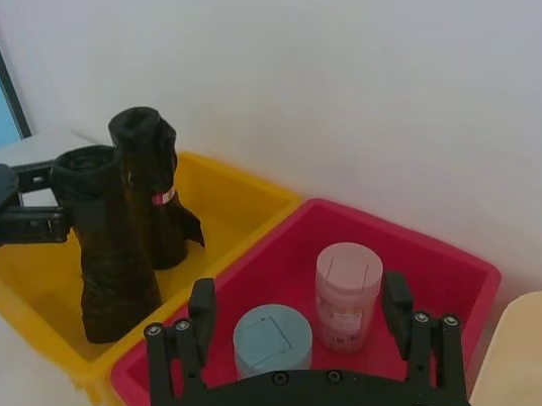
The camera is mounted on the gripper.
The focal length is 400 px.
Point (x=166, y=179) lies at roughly 35.3 centimetres from the camera.
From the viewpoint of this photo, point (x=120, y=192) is 28.4 centimetres away.
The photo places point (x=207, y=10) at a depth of 38.9 centimetres.
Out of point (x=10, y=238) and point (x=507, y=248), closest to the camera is point (x=10, y=238).
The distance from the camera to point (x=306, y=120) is 37.6 centimetres.
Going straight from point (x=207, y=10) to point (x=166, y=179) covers 17.5 centimetres.
